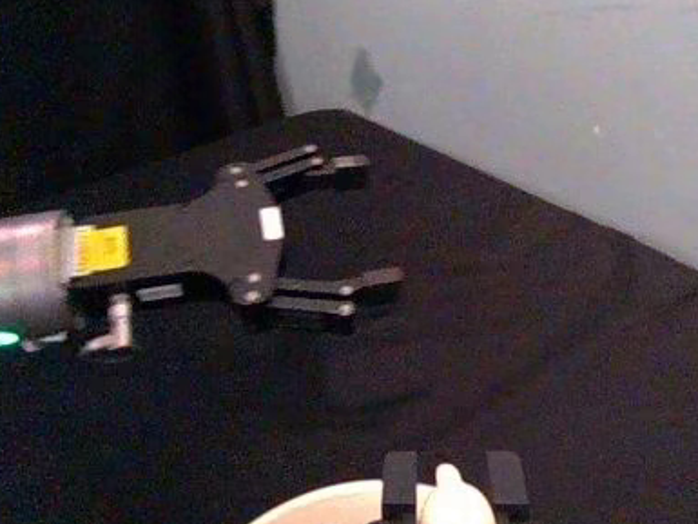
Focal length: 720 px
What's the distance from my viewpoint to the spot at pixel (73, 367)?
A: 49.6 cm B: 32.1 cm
A
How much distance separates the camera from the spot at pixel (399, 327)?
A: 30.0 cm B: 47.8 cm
B
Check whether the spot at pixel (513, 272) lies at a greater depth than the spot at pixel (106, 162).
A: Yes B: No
B
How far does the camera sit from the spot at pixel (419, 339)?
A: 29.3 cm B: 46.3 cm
B
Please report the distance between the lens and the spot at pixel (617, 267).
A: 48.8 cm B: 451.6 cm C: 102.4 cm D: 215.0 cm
A
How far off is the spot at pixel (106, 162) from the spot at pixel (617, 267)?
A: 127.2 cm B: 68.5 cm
B
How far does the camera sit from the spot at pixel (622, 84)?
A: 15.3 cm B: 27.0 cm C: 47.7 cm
C
